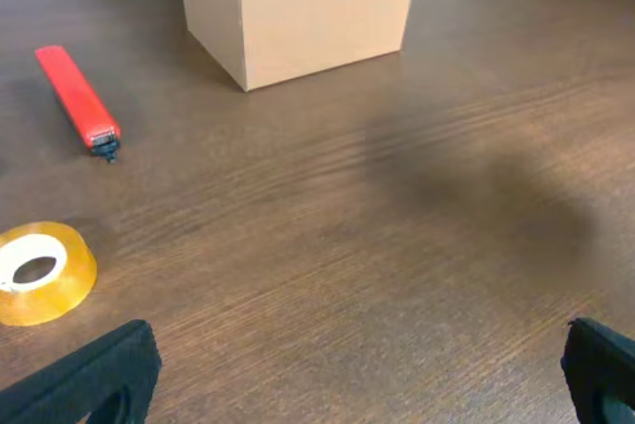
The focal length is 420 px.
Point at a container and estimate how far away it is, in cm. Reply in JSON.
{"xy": [302, 18], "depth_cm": 36.6}
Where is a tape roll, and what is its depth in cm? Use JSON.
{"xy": [30, 273], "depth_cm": 23.5}
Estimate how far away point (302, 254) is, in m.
0.27
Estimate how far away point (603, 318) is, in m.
0.27
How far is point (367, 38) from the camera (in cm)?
42.9
